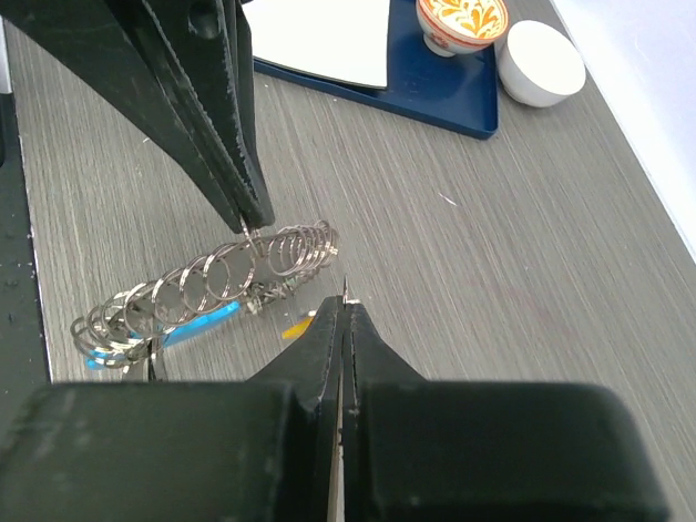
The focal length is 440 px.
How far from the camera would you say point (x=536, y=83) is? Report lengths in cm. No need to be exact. 49 centimetres or so.
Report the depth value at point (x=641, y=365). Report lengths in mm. Maybe 455 millimetres.
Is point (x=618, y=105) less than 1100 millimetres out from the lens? Yes
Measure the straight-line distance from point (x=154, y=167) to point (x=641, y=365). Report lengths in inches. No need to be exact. Looks like 21 inches.
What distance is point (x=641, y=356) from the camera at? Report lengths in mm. Around 459 millimetres.
